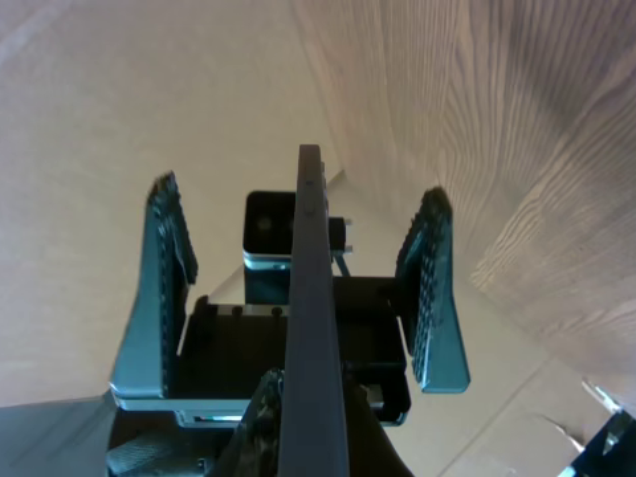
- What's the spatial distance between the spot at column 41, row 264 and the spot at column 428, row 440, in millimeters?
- Estimated: 760 mm.
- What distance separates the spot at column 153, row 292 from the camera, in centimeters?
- It's about 14.5 cm away.
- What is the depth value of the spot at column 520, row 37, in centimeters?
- I'd estimate 31.4 cm.
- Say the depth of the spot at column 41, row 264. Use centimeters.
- Maybe 56.6 cm.
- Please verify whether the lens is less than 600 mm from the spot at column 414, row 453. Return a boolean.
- false
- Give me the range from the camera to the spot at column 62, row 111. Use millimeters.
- Roughly 445 mm from the viewpoint.
